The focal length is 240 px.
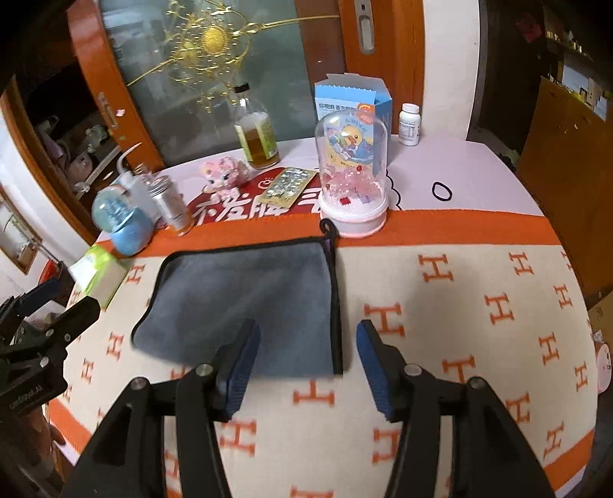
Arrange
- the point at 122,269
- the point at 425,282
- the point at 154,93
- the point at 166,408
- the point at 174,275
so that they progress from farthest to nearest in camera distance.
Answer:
the point at 154,93 > the point at 122,269 > the point at 174,275 > the point at 425,282 > the point at 166,408

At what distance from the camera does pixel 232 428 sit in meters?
0.21

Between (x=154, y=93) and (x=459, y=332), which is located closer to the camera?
(x=459, y=332)

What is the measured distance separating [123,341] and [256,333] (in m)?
0.36

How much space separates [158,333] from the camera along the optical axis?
10.74 inches

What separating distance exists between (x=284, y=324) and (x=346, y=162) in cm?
20.5

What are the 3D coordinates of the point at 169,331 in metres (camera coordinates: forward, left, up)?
(0.275, 0.190, -0.095)

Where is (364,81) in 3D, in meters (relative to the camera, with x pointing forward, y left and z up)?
(0.285, -0.093, 0.293)

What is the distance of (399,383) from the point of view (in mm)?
71

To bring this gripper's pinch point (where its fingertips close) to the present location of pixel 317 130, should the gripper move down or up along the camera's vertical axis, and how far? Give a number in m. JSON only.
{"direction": "up", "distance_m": 0.200}

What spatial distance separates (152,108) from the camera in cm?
47.0

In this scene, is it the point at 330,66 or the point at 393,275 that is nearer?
the point at 393,275

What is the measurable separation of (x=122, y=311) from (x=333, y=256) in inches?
15.36

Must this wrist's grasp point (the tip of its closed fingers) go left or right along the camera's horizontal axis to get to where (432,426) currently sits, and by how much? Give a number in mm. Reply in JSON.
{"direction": "right", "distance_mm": 35}

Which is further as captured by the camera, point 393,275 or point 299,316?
point 393,275

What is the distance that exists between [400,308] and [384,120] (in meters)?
0.31

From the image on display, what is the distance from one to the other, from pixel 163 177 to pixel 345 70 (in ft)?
1.57

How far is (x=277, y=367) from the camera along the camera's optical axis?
0.24 metres

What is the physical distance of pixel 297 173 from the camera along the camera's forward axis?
17.58 inches

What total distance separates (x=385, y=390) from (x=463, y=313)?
248 millimetres

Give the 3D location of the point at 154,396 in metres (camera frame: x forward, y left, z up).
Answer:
(0.063, 0.056, -0.049)

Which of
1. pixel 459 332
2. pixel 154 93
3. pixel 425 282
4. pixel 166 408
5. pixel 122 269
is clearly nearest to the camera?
pixel 166 408

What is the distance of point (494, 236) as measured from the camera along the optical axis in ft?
0.99

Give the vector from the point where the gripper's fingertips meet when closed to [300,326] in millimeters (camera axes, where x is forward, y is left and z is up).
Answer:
(130, 9, -34)

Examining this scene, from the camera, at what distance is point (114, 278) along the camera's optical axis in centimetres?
34.7

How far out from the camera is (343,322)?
272mm

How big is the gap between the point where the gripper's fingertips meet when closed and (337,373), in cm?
12.1
